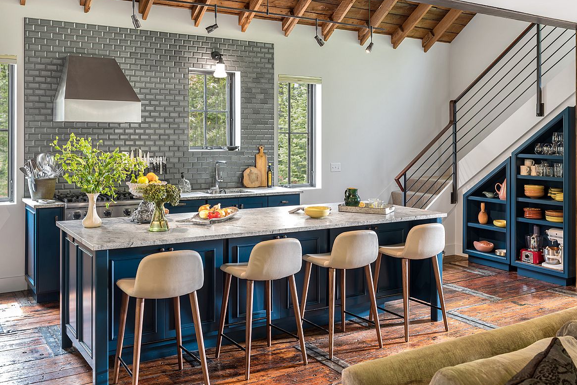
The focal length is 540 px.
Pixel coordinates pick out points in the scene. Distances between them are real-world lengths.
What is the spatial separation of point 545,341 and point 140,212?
292 cm

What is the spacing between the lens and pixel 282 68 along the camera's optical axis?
7050 millimetres

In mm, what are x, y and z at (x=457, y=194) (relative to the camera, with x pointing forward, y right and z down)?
(7223, 2250, 23)

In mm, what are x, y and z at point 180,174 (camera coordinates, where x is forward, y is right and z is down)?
(6490, -1286, -216)

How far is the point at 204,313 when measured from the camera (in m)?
3.86

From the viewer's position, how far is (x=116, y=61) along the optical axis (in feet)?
19.5

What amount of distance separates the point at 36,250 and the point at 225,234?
2474mm

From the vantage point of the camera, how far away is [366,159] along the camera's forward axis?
25.5 feet

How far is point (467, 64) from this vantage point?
26.8ft

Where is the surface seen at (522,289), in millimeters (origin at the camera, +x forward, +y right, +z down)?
(5673, 2446, 1018)

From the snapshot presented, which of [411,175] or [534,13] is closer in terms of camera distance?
[534,13]

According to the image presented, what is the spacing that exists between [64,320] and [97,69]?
284 centimetres

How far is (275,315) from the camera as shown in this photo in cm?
415

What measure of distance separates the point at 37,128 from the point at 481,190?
537cm

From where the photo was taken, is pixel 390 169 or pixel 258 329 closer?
pixel 258 329

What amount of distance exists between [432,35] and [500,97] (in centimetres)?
132

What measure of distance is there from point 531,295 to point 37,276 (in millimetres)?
4826

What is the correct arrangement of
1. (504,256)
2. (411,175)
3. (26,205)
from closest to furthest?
(26,205) < (504,256) < (411,175)

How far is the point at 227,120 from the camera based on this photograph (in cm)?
700

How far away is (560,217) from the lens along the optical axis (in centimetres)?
598

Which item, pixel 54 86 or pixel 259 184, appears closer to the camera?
pixel 54 86

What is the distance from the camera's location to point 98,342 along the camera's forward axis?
327 centimetres

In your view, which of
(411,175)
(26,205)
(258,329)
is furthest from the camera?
(411,175)
